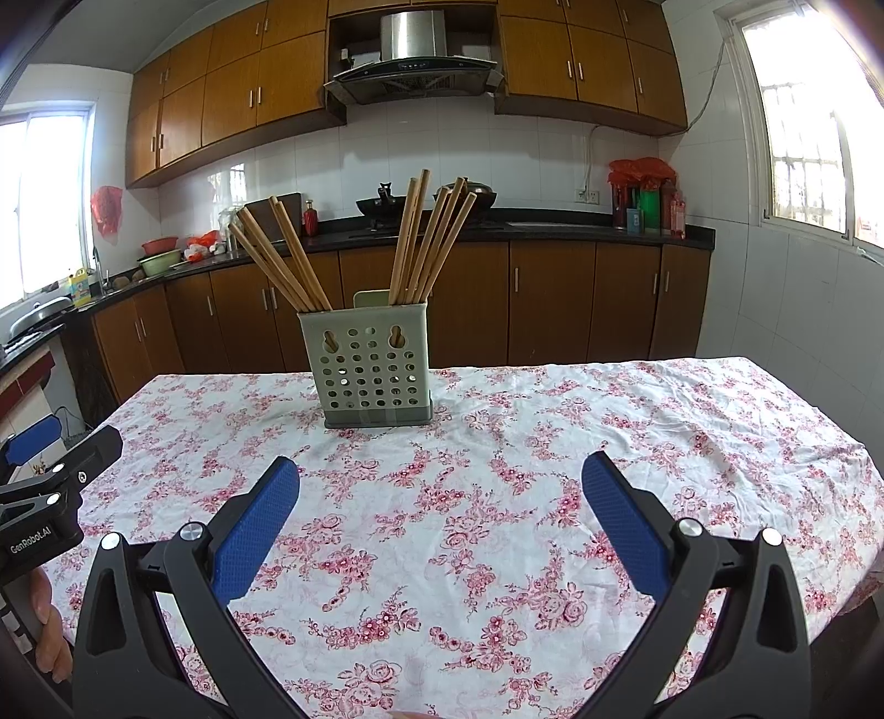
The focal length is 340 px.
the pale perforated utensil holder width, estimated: 12.3 cm
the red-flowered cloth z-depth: 20.6 cm
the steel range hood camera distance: 112.2 cm
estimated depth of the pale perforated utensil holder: 35.1 cm
